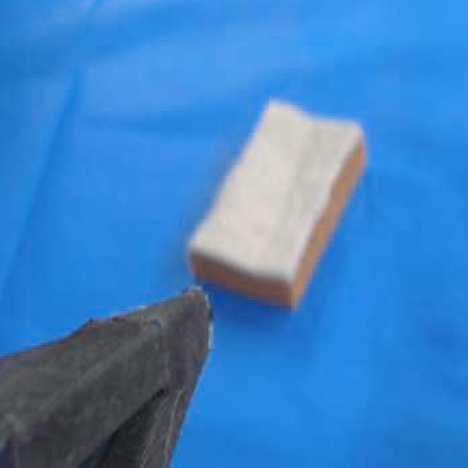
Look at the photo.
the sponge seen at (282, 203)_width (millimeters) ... 63
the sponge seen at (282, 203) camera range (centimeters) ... 44.0
